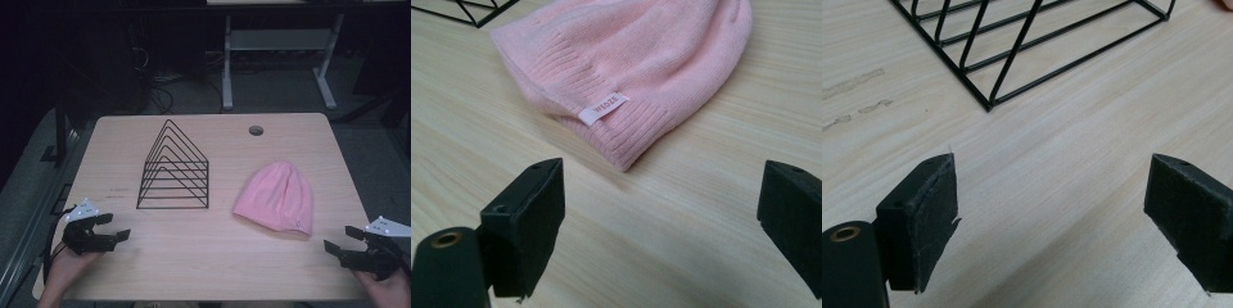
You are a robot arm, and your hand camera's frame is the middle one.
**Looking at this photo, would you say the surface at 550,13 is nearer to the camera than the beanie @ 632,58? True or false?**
false

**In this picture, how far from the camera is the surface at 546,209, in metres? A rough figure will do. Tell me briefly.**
The distance between the lens and the surface at 546,209 is 0.08 m.

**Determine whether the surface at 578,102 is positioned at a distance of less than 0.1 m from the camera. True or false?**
false

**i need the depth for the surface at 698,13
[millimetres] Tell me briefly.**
Seen from the camera, the surface at 698,13 lies at a depth of 196 mm.

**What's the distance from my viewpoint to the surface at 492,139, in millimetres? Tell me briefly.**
Along the camera's viewing axis, the surface at 492,139 is 206 mm out.

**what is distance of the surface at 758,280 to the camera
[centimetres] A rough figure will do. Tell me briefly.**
From the lens, the surface at 758,280 is about 12 cm away.

